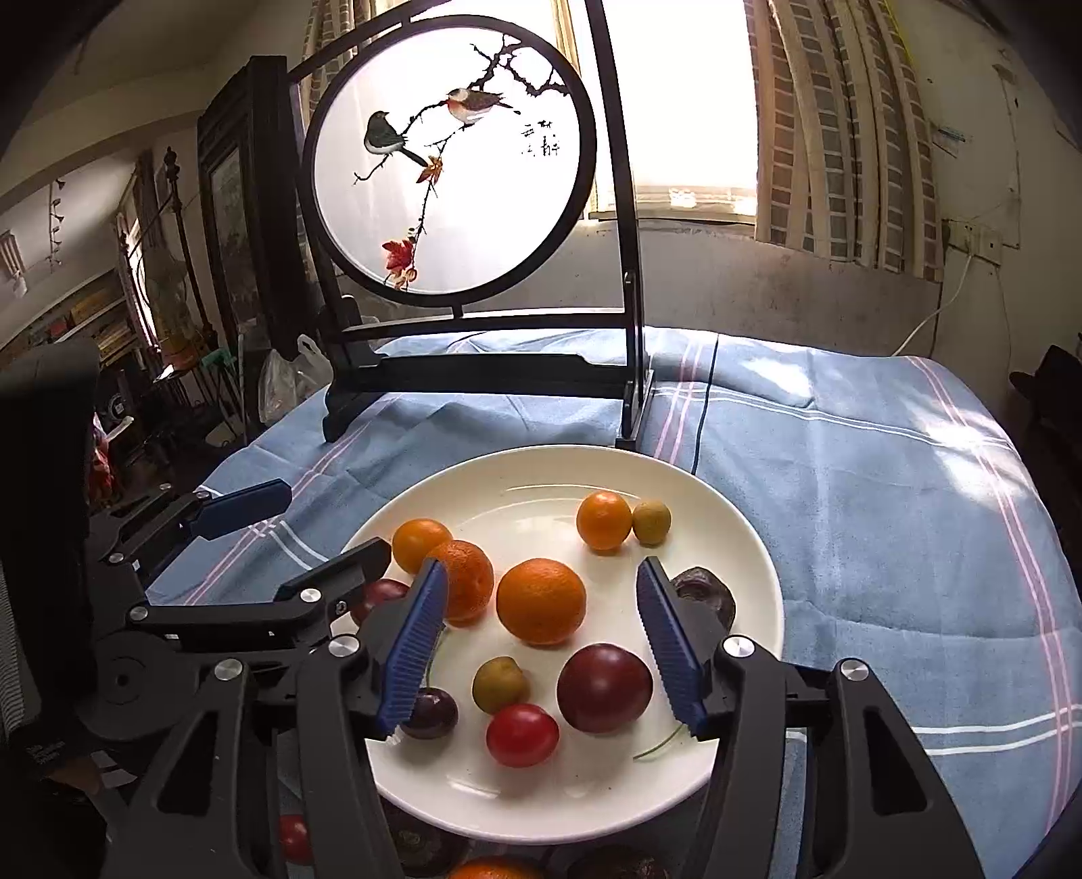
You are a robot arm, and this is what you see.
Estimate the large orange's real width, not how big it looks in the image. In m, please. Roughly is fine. 0.04 metres.
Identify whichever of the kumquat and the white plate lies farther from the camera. The white plate.
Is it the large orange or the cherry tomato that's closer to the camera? The cherry tomato.
